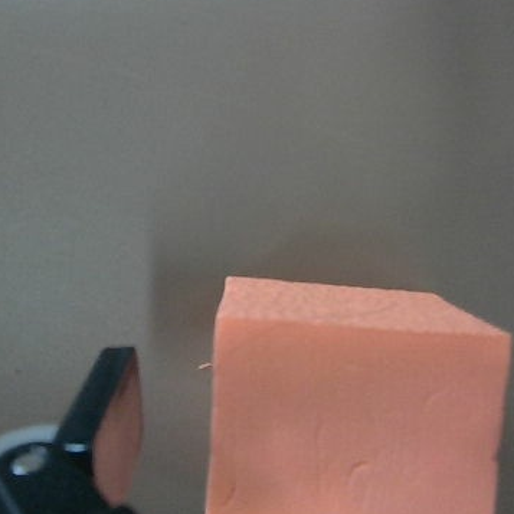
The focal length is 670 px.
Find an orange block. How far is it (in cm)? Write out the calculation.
Pixel: (359, 396)
Opposite edges: (213, 415), (500, 433)
Span in the image = √((500 - 213)² + (433 - 415)²) = 288 px
True span ≈ 5.3 cm
Distance = focal length · true span / span in the image = 670 · 5.3 / 288 = 12.3 cm
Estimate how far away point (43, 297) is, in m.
0.183
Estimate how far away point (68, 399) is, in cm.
18.4
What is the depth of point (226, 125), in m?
0.185
